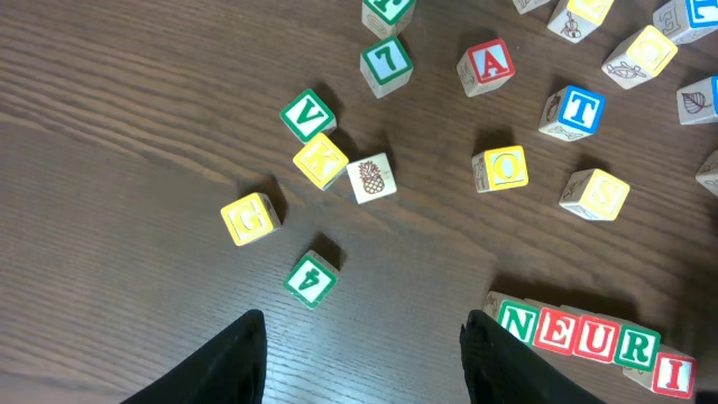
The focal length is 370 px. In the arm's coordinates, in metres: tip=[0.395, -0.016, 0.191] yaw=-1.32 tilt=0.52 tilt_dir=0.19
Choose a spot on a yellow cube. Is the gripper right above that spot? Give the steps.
Yellow cube: at (320, 158)
Going straight down, the gripper lands at: (350, 259)
Offset right in the picture ≈ -0.023 m
Offset up in the picture ≈ 0.075 m
Picture right, in the arm's axes = (cos(yaw), sin(yaw)) = (cos(-1.32), sin(-1.32)) = (0.248, -0.969)
Picture up, in the arm's axes = (-sin(yaw), cos(yaw)) = (0.969, 0.248)
Move = offset right × picture right + offset up × picture up = -0.023 × (0.248, -0.969) + 0.075 × (0.969, 0.248) = (0.067, 0.041) m
Target = tip + move = (0.395, -0.016) + (0.067, 0.041) = (0.462, 0.025) m
Length of the move = √(0.067² + 0.041²) = 0.079 m
Lined up (within 0.02 m)? 0.079 ≥ 0.02, so no
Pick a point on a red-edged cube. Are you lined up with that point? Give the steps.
Red-edged cube: at (485, 67)
Going straight down, the gripper lands at: (350, 259)
Offset right in the picture ≈ 0.098 m
Offset up in the picture ≈ 0.145 m
Picture right, in the arm's axes = (cos(yaw), sin(yaw)) = (cos(-1.32), sin(-1.32)) = (0.248, -0.969)
Picture up, in the arm's axes = (-sin(yaw), cos(yaw)) = (0.969, 0.248)
Move = offset right × picture right + offset up × picture up = 0.098 × (0.248, -0.969) + 0.145 × (0.969, 0.248) = (0.165, -0.059) m
Target = tip + move = (0.395, -0.016) + (0.165, -0.059) = (0.560, -0.075) m
Length of the move = √(0.165² + (-0.059)²) = 0.175 m
Lined up (within 0.02 m)? 0.175 ≥ 0.02, so no
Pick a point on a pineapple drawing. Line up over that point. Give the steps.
Pineapple drawing: at (370, 174)
Going straight down, the gripper lands at: (350, 259)
Offset right in the picture ≈ 0.014 m
Offset up in the picture ≈ 0.064 m
Picture right, in the arm's axes = (cos(yaw), sin(yaw)) = (cos(-1.32), sin(-1.32)) = (0.248, -0.969)
Picture up, in the arm's axes = (-sin(yaw), cos(yaw)) = (0.969, 0.248)
Move = offset right × picture right + offset up × picture up = 0.014 × (0.248, -0.969) + 0.064 × (0.969, 0.248) = (0.065, 0.002) m
Target = tip + move = (0.395, -0.016) + (0.065, 0.002) = (0.460, -0.014) m
Length of the move = √(0.065² + 0.002²) = 0.065 m
Lined up before the move (within 0.02 m)? 0.065 ≥ 0.02, so no
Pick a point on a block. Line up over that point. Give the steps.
Block: at (636, 62)
Going straight down, the gripper lands at: (350, 259)
Offset right in the picture ≈ 0.214 m
Offset up in the picture ≈ 0.153 m
Picture right, in the arm's axes = (cos(yaw), sin(yaw)) = (cos(-1.32), sin(-1.32)) = (0.248, -0.969)
Picture up, in the arm's axes = (-sin(yaw), cos(yaw)) = (0.969, 0.248)
Move = offset right × picture right + offset up × picture up = 0.214 × (0.248, -0.969) + 0.153 × (0.969, 0.248) = (0.201, -0.169) m
Target = tip + move = (0.395, -0.016) + (0.201, -0.169) = (0.596, -0.185) m
Length of the move = √(0.201² + (-0.169)²) = 0.263 m
Lined up before the move (within 0.02 m)? 0.263 ≥ 0.02, so no
